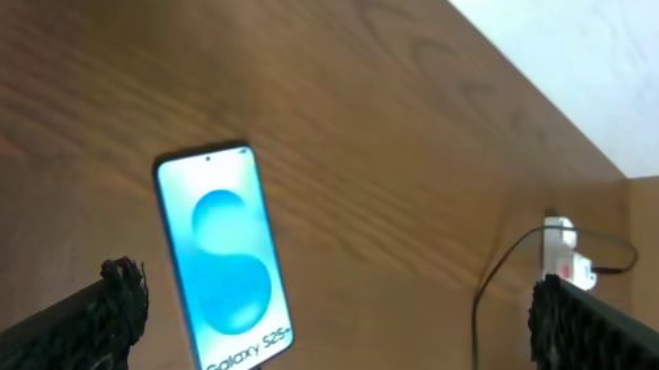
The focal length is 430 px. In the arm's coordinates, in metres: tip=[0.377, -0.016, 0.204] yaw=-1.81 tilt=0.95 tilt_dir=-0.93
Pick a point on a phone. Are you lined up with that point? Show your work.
Phone: pixel (210, 194)
Where the gripper would land if lowered vertically: (93, 264)
Gap right in the picture ≈ 0.066 m
Gap up in the picture ≈ 0.046 m
Picture right, in the arm's axes = (cos(yaw), sin(yaw)) = (cos(-1.81), sin(-1.81)) = (-0.237, -0.972)
Picture up, in the arm's axes = (-sin(yaw), cos(yaw)) = (0.972, -0.237)
Move = gap right × picture right + gap up × picture up = 0.066 × (-0.237, -0.972) + 0.046 × (0.972, -0.237) = (0.029, -0.075) m
New position = tip + move = (0.377, -0.016) + (0.029, -0.075) = (0.406, -0.091) m
Distance to move = √(0.029² + (-0.075)²) = 0.080 m
Lined up (within 0.02 m)? 0.080 ≥ 0.02, so no
